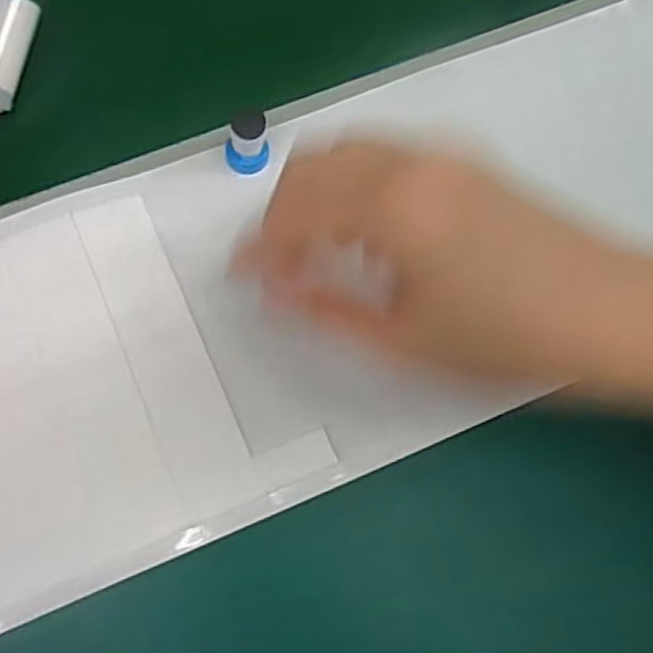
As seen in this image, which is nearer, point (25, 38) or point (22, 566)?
point (22, 566)

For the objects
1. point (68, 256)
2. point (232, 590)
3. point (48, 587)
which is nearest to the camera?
point (48, 587)

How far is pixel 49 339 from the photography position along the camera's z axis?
298 millimetres

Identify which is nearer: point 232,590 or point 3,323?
point 3,323

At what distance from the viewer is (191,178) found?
324 millimetres

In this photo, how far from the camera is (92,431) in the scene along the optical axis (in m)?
0.292

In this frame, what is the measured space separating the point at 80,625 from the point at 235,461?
10.8cm

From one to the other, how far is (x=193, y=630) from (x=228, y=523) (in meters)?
0.085

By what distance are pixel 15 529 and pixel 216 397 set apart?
0.291 ft

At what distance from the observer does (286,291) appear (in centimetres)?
26.6

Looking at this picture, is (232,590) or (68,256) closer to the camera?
(68,256)

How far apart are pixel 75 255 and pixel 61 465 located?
83mm

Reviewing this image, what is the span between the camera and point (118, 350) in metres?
0.298

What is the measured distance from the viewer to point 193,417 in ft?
0.971

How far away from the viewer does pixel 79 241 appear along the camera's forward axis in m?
0.306

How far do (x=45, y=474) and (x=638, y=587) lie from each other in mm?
233

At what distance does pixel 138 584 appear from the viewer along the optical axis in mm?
345

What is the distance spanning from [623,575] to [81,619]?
0.222 meters

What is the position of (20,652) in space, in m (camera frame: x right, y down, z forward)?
(-0.124, 0.132, 0.309)

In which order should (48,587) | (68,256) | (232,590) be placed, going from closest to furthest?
(48,587)
(68,256)
(232,590)

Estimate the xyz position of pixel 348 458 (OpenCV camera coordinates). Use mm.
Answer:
(8, 50, 301)

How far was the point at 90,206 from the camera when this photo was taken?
1.023ft

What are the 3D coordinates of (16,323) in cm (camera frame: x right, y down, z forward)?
(-12.4, -0.1, 29.9)
